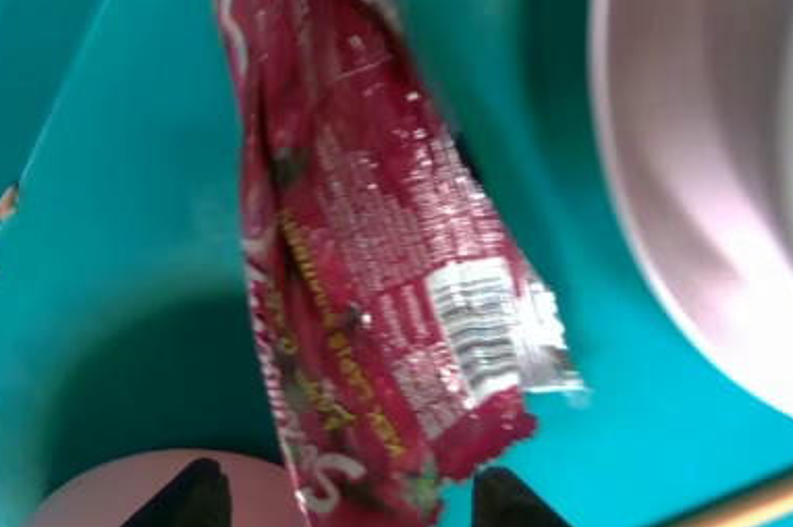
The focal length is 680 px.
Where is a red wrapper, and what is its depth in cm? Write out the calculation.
Location: (385, 264)
Endpoints: (243, 239), (489, 199)
Apparent size = sqrt((489 - 243)^2 + (239 - 199)^2) = 249 px
True size: about 4.4 cm
Depth = focal length * true size / apparent size = 680 * 4.4 / 249 = 12.0 cm
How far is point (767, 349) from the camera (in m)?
0.13
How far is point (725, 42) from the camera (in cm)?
11.6
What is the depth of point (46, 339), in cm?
15.3
